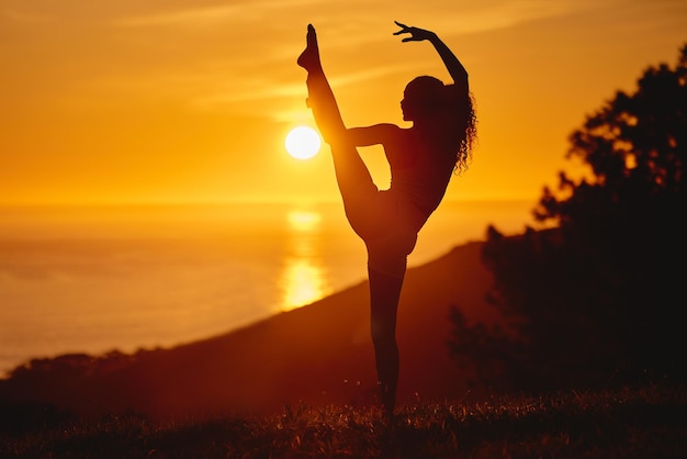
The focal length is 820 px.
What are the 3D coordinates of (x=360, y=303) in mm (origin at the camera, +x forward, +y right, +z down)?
(51906, 1082, 4711)

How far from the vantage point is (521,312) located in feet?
81.4

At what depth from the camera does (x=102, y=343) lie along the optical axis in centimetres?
7594

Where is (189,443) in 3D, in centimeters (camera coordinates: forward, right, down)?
(670, -127, 175)

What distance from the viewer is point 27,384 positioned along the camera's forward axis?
145ft

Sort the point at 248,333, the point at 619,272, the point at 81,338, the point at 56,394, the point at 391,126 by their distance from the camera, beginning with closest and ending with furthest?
the point at 391,126, the point at 619,272, the point at 56,394, the point at 248,333, the point at 81,338

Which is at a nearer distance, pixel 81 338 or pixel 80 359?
pixel 80 359

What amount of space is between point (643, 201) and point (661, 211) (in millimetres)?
546

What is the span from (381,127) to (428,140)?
1.43 feet

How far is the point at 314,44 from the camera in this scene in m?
6.52

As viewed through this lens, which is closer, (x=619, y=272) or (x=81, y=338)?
(x=619, y=272)

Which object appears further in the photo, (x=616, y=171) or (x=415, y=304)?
(x=415, y=304)

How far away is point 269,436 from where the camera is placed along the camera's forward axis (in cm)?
640

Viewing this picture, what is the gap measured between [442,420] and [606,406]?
1.34 m

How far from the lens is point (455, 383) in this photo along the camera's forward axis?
34.2 meters

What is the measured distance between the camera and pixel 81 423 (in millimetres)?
7832

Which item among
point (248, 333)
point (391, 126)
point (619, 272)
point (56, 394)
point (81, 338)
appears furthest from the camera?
point (81, 338)

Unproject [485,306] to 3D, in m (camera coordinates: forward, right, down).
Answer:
(42.12, 7.34, 3.99)

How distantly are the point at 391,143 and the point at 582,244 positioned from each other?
1872 cm

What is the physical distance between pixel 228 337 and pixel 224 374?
8782 mm

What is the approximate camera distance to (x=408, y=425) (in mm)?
6191

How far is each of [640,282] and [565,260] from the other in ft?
7.60

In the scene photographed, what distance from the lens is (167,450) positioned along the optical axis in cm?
649
